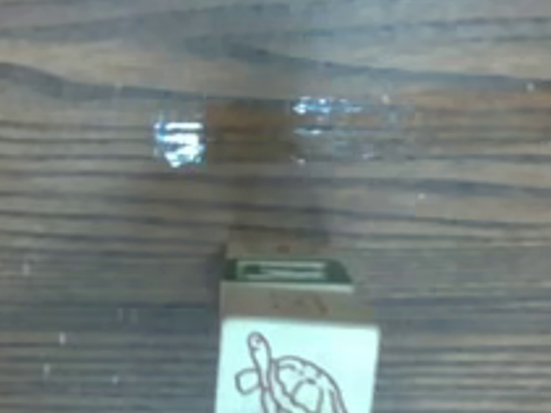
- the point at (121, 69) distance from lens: 239 mm
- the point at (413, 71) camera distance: 242 mm
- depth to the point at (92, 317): 248 mm
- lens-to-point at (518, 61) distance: 243 mm
